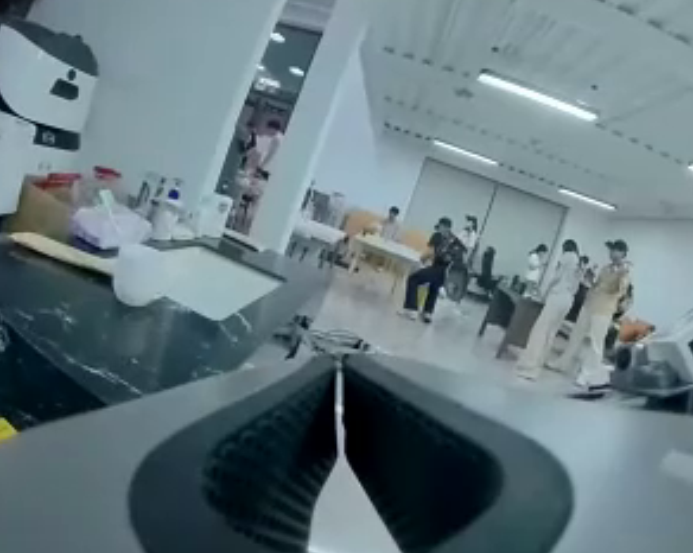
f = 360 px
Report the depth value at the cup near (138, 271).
52 centimetres
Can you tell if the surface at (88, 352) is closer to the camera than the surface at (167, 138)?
yes
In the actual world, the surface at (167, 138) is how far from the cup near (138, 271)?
129 centimetres
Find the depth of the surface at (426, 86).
357 centimetres
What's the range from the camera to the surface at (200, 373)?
45 centimetres
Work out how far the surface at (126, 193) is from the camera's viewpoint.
153 centimetres
